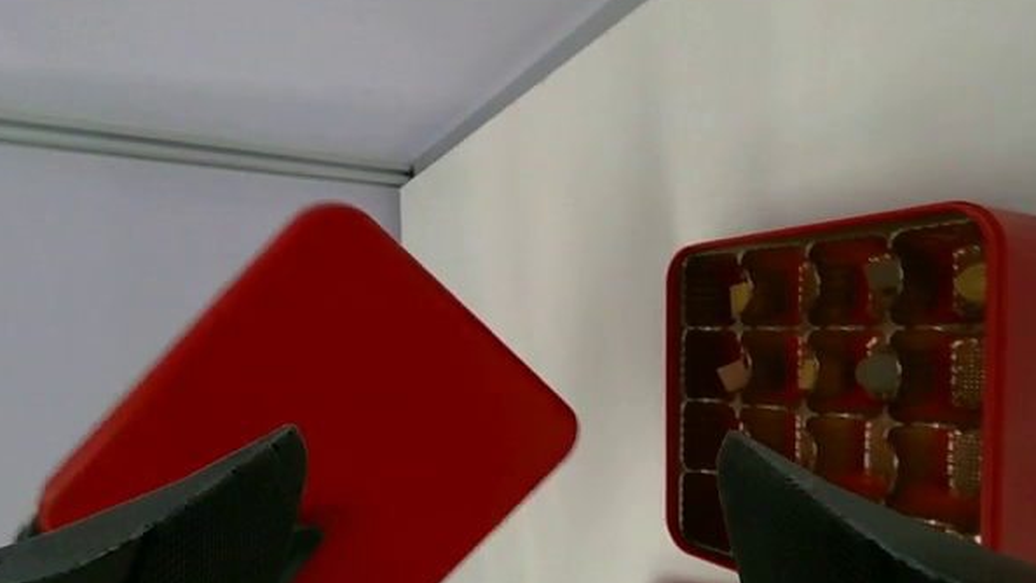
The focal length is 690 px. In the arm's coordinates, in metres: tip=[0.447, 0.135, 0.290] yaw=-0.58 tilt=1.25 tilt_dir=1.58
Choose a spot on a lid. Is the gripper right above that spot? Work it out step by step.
Lid: at (433, 430)
Spot straight below the gripper: (1008, 423)
Offset right in the image ~ -0.158 m
Offset up in the image ~ -0.007 m
Image right, in the arm's axes = (cos(yaw), sin(yaw)) = (cos(-0.58), sin(-0.58)) = (0.836, -0.548)
Image up, in the arm's axes = (-sin(yaw), cos(yaw)) = (0.548, 0.836)
Move = offset right * image right + offset up * image up = -0.158 * (0.836, -0.548) + (-0.007) * (0.548, 0.836) = (-0.136, 0.081) m
New position = tip + move = (0.447, 0.135) + (-0.136, 0.081) = (0.311, 0.216) m
Distance to move = sqrt((-0.136)**2 + 0.081**2) = 0.158 m
Lined up (within 0.02 m)? 0.158 >= 0.02, so no
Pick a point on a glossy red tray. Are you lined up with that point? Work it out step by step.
Glossy red tray: at (855, 342)
Spot straight below the gripper: (1008, 423)
Offset right in the image ~ -0.078 m
Offset up in the image ~ 0.036 m
Image right, in the arm's axes = (cos(yaw), sin(yaw)) = (cos(-0.58), sin(-0.58)) = (0.836, -0.548)
Image up, in the arm's axes = (-sin(yaw), cos(yaw)) = (0.548, 0.836)
Move = offset right * image right + offset up * image up = -0.078 * (0.836, -0.548) + 0.036 * (0.548, 0.836) = (-0.045, 0.073) m
New position = tip + move = (0.447, 0.135) + (-0.045, 0.073) = (0.402, 0.208) m
Distance to move = sqrt((-0.045)**2 + 0.073**2) = 0.086 m
Lined up (within 0.02 m)? 0.086 >= 0.02, so no
